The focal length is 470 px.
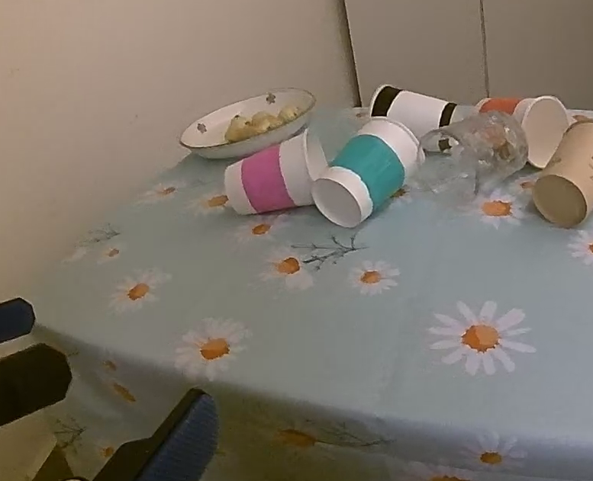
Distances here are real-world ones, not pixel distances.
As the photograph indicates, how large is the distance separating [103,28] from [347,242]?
0.731 m

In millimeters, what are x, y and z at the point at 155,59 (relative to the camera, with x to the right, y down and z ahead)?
(-324, -391, 944)

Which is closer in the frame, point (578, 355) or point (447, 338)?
point (578, 355)

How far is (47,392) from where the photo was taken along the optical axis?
0.422 feet

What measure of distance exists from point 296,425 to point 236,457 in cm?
11.8

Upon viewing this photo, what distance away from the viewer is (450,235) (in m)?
0.371

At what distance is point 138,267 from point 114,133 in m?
0.522

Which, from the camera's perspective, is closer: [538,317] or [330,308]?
[538,317]

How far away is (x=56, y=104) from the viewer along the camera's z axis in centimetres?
74.8

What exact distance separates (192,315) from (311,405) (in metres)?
0.143

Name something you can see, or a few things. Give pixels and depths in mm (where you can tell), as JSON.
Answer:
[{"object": "black-and-white cup", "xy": [414, 107], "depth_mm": 488}, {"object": "teal-banded cup", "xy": [369, 170], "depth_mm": 395}, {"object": "clear glass", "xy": [475, 157]}, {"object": "tan paper cup", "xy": [584, 181], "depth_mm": 309}, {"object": "orange-banded cup", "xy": [533, 119], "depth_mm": 396}, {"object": "pink-banded cup", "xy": [271, 177], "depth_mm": 440}]

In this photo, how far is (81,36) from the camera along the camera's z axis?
0.763 m

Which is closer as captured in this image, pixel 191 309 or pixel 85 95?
pixel 191 309

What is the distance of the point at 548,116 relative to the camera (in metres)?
0.402

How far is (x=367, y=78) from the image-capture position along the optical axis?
174.5 cm

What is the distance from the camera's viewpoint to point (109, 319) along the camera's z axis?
15.77 inches

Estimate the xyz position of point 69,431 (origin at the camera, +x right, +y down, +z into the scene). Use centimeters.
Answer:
(-27.5, 21.0, 46.7)

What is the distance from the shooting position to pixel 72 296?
17.93 inches
